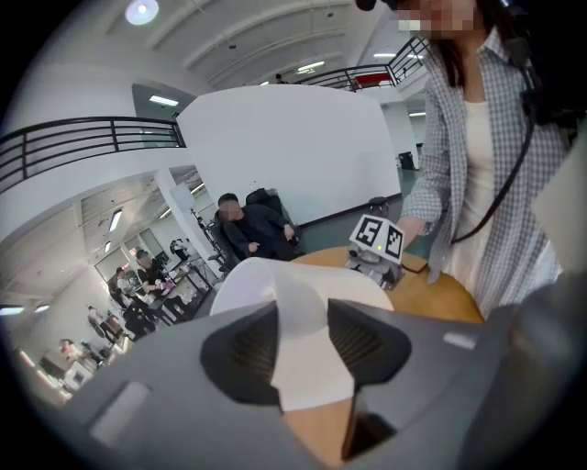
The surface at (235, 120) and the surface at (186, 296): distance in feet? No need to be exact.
11 feet
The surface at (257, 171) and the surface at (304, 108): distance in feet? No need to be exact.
5 feet
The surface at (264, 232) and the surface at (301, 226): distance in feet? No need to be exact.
5 feet
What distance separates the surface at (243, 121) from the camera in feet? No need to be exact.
7 feet
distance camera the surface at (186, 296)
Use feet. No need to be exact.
6 feet
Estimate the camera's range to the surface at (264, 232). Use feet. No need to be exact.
5 feet
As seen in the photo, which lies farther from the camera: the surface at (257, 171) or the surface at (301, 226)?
the surface at (301, 226)
